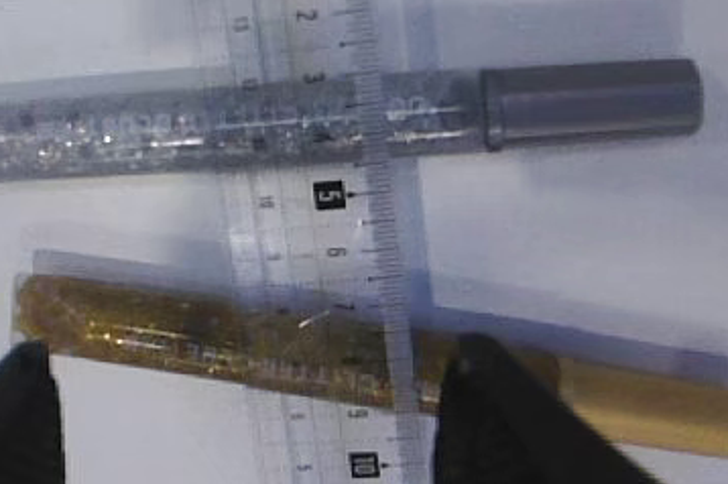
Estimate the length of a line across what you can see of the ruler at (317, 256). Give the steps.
Actual size ≈ 3.1 cm
Edges: (233, 268), (400, 245)
Size in the image = √((400 - 233)² + (268 - 245)²) = 169 px
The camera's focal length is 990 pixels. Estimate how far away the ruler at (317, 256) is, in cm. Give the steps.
Distance = focal length × actual size / size in the image = 990 × 3.1 / 169 = 18.2 cm
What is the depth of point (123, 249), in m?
0.192
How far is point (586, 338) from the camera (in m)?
0.180
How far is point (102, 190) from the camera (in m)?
0.190
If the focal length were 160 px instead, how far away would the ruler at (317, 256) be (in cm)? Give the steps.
Distance = focal length × actual size / size in the image = 160 × 3.1 / 169 = 2.9 cm
